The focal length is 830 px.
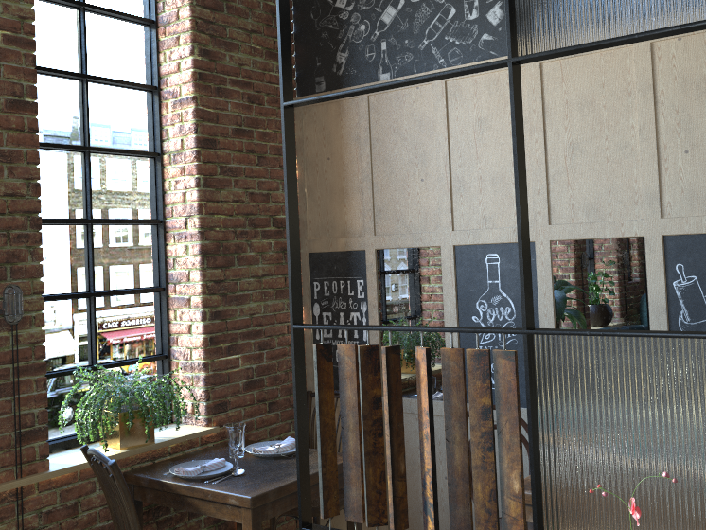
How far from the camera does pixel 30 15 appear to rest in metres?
3.26

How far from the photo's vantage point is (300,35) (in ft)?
15.3

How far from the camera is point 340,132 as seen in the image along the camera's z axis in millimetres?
4512

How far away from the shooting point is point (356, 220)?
447cm

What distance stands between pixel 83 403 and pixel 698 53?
2941mm

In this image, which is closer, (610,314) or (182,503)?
(182,503)

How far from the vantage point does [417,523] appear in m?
4.33

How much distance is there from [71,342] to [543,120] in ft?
7.82

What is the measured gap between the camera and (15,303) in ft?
10.2

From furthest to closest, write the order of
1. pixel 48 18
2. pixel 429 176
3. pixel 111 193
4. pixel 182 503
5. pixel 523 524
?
1. pixel 429 176
2. pixel 111 193
3. pixel 48 18
4. pixel 182 503
5. pixel 523 524

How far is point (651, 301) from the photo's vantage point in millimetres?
3636

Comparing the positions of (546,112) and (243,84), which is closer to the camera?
(546,112)

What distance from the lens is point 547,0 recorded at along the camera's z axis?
2.04m

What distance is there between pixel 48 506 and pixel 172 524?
2.29ft

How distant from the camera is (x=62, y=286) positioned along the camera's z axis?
371 cm

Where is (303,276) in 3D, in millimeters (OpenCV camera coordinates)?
(-280, 65, 4682)

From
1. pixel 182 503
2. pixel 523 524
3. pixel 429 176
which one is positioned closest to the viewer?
pixel 523 524

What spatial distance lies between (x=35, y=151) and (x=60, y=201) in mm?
467

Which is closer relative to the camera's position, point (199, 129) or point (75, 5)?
point (75, 5)

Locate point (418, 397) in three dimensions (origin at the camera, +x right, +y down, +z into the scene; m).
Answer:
(0.17, 0.35, 2.28)

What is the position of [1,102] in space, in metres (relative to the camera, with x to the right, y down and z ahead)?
(-1.38, -0.64, 3.16)

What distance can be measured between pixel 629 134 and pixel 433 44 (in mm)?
1087

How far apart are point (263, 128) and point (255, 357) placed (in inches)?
48.1
